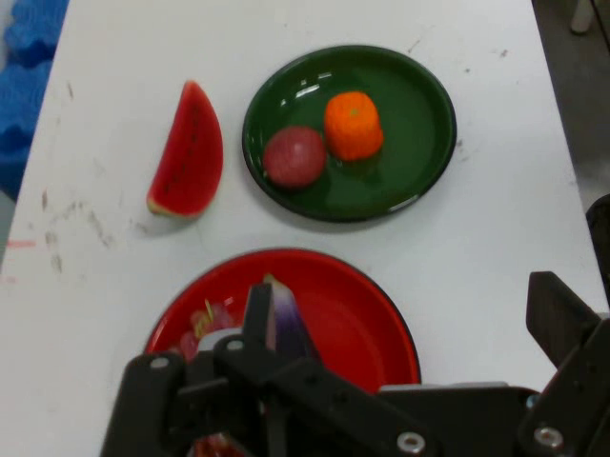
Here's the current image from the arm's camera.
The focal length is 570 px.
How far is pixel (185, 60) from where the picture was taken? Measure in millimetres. Close to 720 millimetres.
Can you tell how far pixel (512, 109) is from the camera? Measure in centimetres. Depth: 62.6 centimetres.
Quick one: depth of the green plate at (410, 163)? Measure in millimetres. Its depth is about 604 millimetres.
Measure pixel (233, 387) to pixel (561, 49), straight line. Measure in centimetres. approx 148.1 centimetres
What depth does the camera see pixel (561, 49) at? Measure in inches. 54.6 inches or so.
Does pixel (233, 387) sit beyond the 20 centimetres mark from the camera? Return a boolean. false
